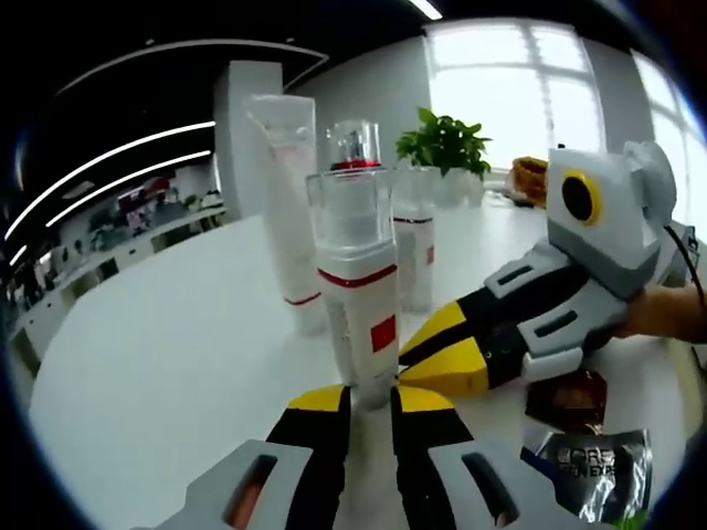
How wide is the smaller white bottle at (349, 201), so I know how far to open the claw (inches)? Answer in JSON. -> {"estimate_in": 1.2}
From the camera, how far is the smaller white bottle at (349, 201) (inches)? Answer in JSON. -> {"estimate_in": 3.0}
